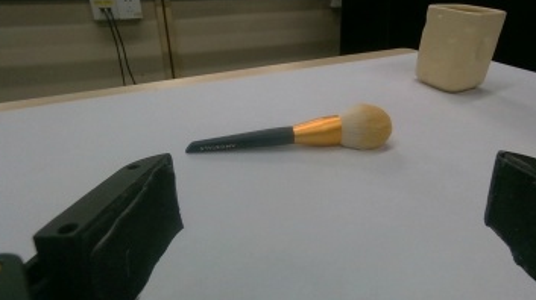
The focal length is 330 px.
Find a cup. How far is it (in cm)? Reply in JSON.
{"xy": [463, 26], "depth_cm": 42.1}
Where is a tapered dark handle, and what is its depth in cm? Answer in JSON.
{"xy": [275, 137], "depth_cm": 30.5}
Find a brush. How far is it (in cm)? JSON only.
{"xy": [356, 129], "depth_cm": 30.7}
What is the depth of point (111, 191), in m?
0.07
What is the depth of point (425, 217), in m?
0.24
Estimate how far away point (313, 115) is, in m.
0.38
